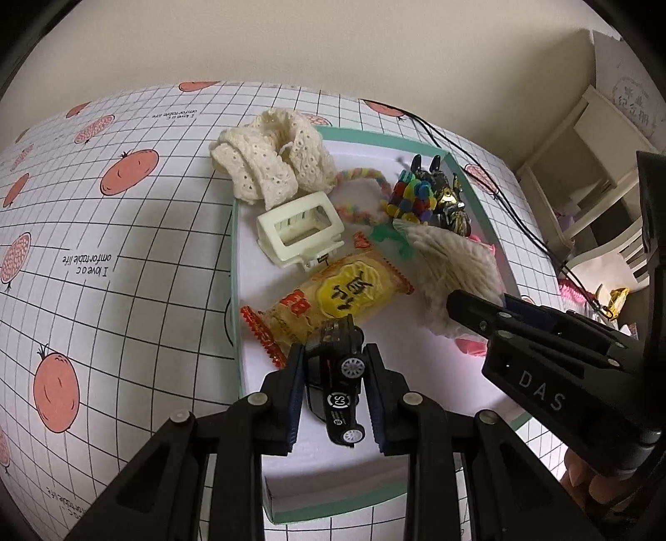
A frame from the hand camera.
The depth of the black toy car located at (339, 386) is 0.101 m.
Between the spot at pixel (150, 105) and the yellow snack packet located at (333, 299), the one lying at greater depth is the spot at pixel (150, 105).
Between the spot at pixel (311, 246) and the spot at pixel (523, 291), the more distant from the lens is the spot at pixel (523, 291).
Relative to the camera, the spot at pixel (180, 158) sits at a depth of 0.197 m.
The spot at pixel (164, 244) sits 0.162 m from the camera.
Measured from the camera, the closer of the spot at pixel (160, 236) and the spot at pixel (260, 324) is the spot at pixel (260, 324).
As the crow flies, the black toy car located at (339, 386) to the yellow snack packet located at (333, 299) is 0.055 m.
